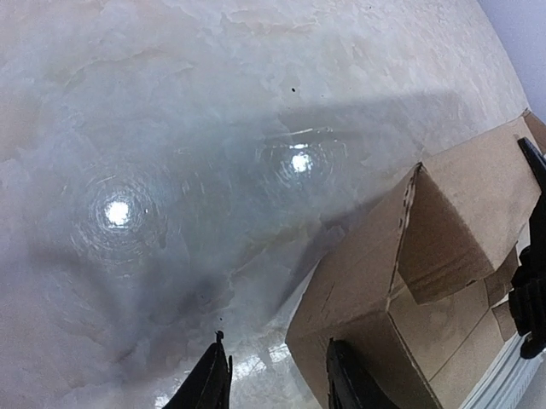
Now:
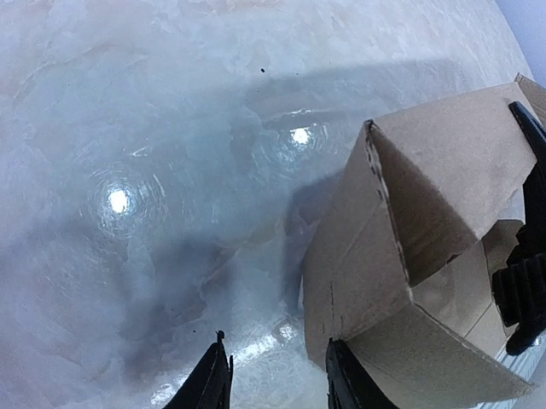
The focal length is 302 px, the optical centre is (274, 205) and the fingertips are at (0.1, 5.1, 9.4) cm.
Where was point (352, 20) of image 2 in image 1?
[370, 50]
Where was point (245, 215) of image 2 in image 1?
[274, 215]
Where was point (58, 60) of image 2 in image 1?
[109, 58]
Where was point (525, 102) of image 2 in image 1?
[531, 137]
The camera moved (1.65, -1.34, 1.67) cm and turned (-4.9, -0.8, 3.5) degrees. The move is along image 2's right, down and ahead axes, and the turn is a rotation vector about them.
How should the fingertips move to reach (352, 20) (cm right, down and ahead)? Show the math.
In image 1: (370, 50)
Lens distortion: large, but it has little effect on this depth
Corrected for the turn = (370, 50) rotated by (4.9, 0.8, -3.5) degrees = (369, 9)
Disparity in x = 369 - 352 = 17 px
Pixels from centre = 369 - 274 = 95 px
Depth = (focal length * move right - pixels from centre * move ahead) / disparity = (302 * 1.65 - 95 * 1.67) / 17 = (498.3 - 158.65) / 17 = 339.65 / 17 = 20.0 cm
Right of the camera ≈ 6.1 cm
Down from the camera ≈ -14.5 cm
From the fingertips = (right, down, depth) - fingertips = (6.1, -14.5, 20.0) - (0.1, 5.1, 9.4) = (6.0, -19.6, 10.6) cm
Between the fingers? no
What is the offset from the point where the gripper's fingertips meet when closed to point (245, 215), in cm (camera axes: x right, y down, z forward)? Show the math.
In image 1: (274, 215)
Lens distortion: small
Corrected for the turn = (274, 215) rotated by (4.9, 0.8, -3.5) degrees = (278, 189)
Disparity in x = 278 - 245 = 33 px
Pixels from centre = 278 - 274 = 4 px
Depth = (focal length * move right - pixels from centre * move ahead) / disparity = (302 * 1.65 - 4 * 1.67) / 33 = (498.3 - 6.68) / 33 = 491.62 / 33 = 14.9 cm
Right of the camera = (x - centre x) * depth / focal length = (245 - 274) * 14.9 / 302 = -1.4 cm
Down from the camera = (y - centre y) * depth / focal length = (215 - 205) * 14.9 / 302 = 0.5 cm
From the fingertips = (right, down, depth) - fingertips = (-1.4, 0.5, 14.9) - (0.1, 5.1, 9.4) = (-1.5, -4.6, 5.5) cm
Between the fingers? no
